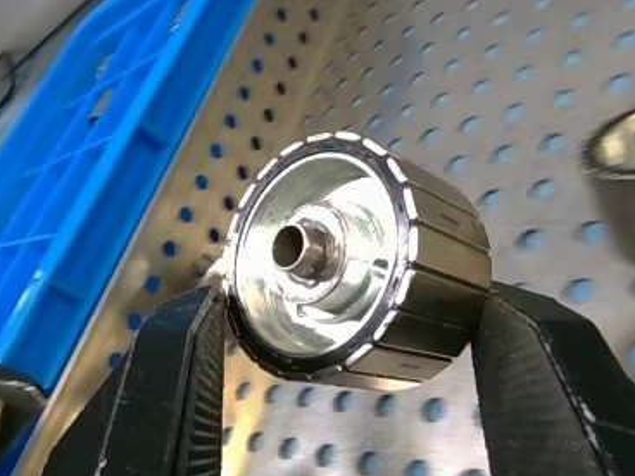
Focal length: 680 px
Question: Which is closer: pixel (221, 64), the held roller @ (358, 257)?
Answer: The nearer one is the held roller @ (358, 257).

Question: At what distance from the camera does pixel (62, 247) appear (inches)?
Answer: The depth is 9.2 inches.

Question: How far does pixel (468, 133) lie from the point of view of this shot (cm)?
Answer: Roughly 21.1 centimeters.

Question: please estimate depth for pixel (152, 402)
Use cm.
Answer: Looks like 7.0 centimeters.

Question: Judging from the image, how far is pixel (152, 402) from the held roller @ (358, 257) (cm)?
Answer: ~3.9 centimeters

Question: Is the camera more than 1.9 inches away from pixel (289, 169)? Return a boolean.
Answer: true

